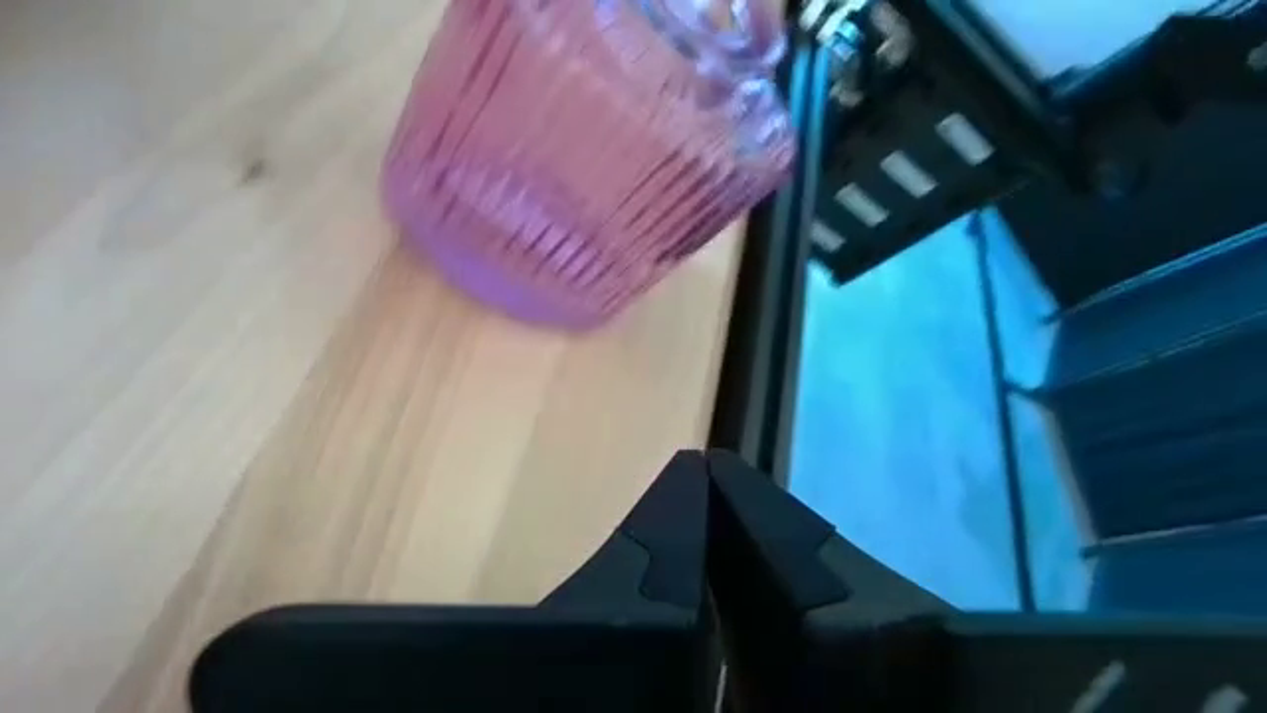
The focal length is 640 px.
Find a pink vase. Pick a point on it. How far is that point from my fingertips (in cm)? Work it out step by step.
Where the fingertips would meet: pixel (698, 475), depth: about 11.0 cm
Pink vase: pixel (590, 141), depth: about 11.6 cm
Ahead = object depth - fingertip depth = 11.6 - 11.0 = 0.6 cm
Right of the fingertips: about -1.9 cm
Down from the fingertips: about -5.9 cm
Straight-line distance = sqrt(ahead^2 + right^2 + down^2) = sqrt(0.6^2 + (-1.9)^2 + (-5.9)^2) = 6.2 cm
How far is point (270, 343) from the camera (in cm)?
12.3
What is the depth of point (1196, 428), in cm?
192.3
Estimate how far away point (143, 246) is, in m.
0.117
